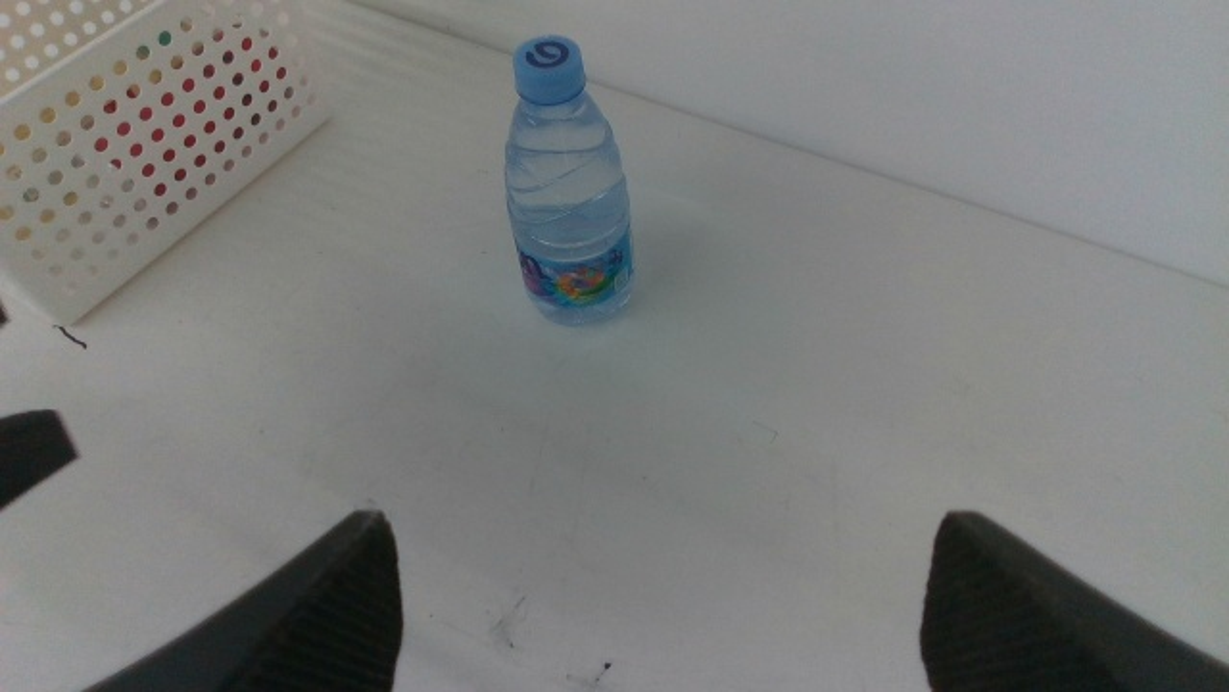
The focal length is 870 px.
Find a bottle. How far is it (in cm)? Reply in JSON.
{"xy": [569, 214], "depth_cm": 43.5}
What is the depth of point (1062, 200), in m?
0.52
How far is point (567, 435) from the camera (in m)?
0.46
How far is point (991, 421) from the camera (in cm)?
46.3
